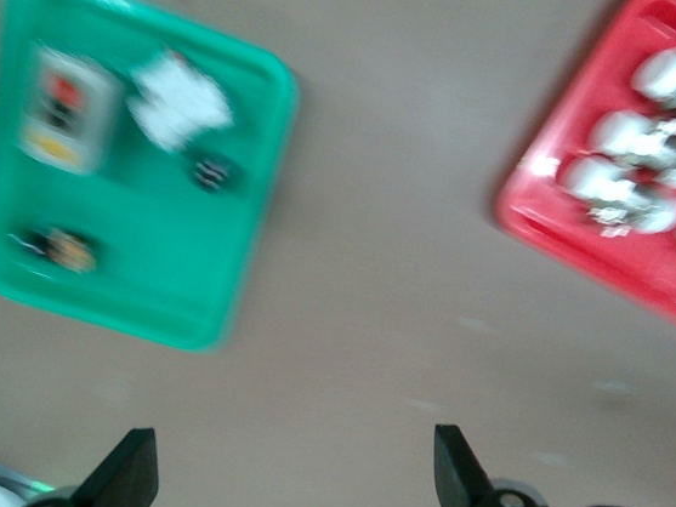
> Where along the depth axis is the surface at 652,69, counting from the camera (centimetres)? Return JSON.
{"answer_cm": 45.5}
> The surface at 637,102 is how far from the surface at 652,69 (centimetres)? Return JSON.
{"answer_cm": 3.3}
> Along the viewing direction, how far away is the surface at 477,147 (centimetres)? Return JSON.
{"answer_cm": 49.4}
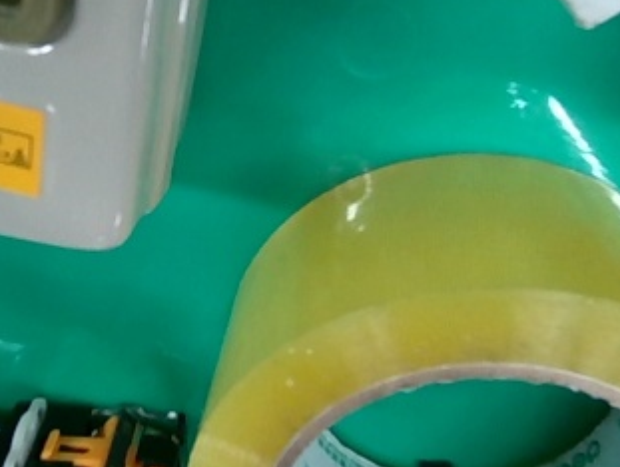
> Where along the depth axis is the surface at 529,154, counting from the camera (centimetres)? Return JSON.
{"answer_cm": 16.1}
> The surface at 523,92 is how far from the surface at 50,232 (centimetres)? Return JSON.
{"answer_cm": 9.4}
> Along the viewing direction, how far away is the surface at 218,92 (centimetres)? Return JSON.
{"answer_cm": 15.7}
